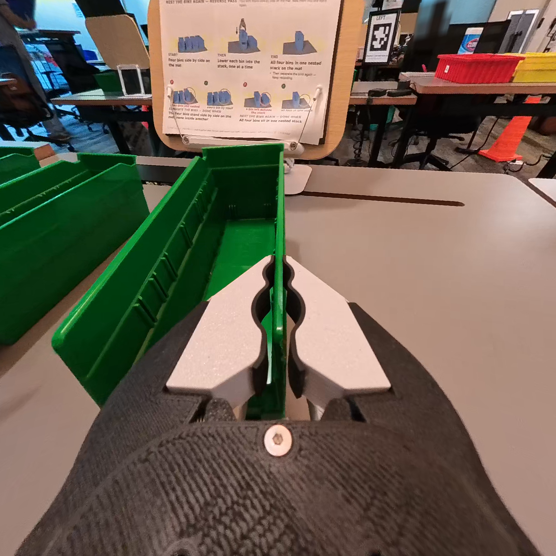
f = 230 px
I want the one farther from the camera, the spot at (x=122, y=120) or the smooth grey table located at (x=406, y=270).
the spot at (x=122, y=120)
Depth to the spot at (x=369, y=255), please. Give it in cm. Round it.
34 centimeters
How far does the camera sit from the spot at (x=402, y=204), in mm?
446 millimeters
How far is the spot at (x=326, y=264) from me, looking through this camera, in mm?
327 millimeters
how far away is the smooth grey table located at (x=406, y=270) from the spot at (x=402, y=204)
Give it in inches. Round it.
8 inches
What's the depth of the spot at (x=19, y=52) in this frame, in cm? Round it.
265 centimeters
